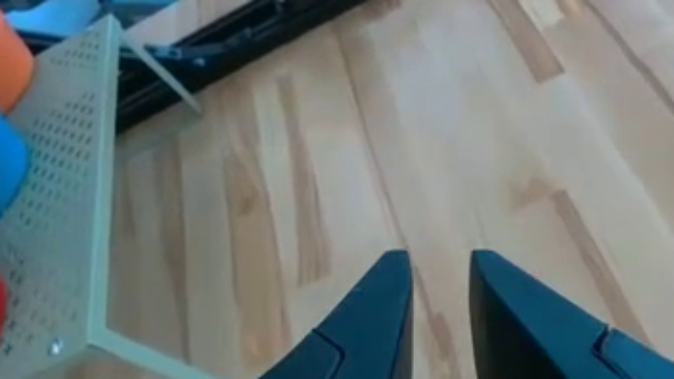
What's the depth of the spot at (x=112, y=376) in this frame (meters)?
About 0.52 m.
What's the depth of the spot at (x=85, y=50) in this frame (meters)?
About 0.54 m.
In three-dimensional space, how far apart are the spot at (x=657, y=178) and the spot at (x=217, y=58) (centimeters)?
About 44 cm.
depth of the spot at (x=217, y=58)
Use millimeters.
About 655 mm.
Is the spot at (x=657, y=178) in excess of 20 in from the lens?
No.
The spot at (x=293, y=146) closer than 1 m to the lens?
Yes.
